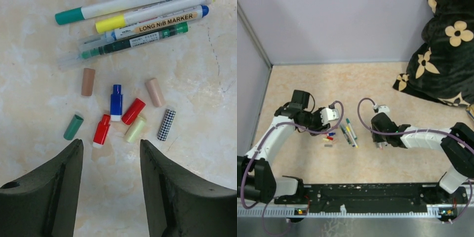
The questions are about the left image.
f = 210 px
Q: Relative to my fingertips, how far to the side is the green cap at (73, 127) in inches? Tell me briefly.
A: 1.7 inches to the left or so.
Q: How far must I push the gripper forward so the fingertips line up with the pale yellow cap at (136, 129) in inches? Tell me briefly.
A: Approx. 2.4 inches.
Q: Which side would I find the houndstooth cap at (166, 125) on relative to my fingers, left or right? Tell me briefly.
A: Right, as far as I can tell.
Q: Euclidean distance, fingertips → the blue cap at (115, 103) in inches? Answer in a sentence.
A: It's 3.6 inches.
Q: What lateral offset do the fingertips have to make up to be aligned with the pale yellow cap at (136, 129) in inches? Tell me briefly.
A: About 1.1 inches to the right, I think.
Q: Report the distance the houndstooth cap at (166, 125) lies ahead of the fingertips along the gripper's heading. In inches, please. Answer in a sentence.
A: It's 2.5 inches.
